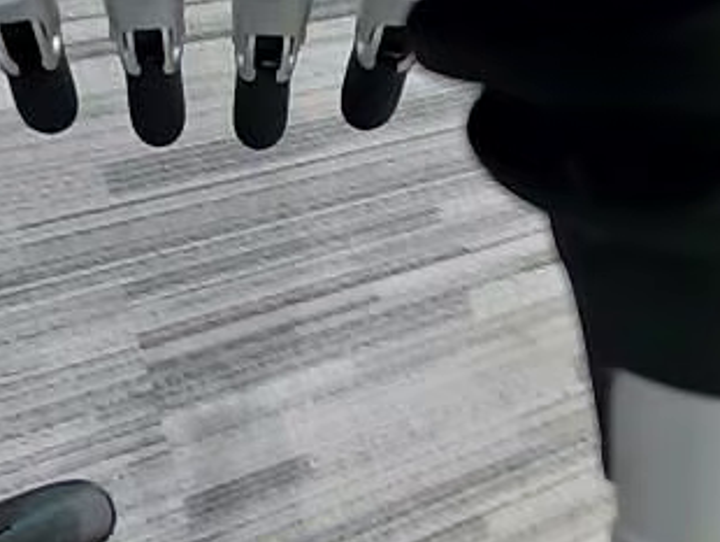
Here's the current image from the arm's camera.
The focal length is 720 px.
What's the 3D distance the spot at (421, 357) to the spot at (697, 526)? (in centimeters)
68.7 centimeters
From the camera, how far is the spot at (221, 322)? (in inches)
26.7 inches
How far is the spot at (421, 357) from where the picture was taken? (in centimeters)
76.0 centimeters
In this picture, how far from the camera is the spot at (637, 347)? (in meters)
0.068 meters
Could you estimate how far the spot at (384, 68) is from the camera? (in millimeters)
171 millimeters
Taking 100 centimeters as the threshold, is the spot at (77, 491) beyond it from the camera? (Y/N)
N
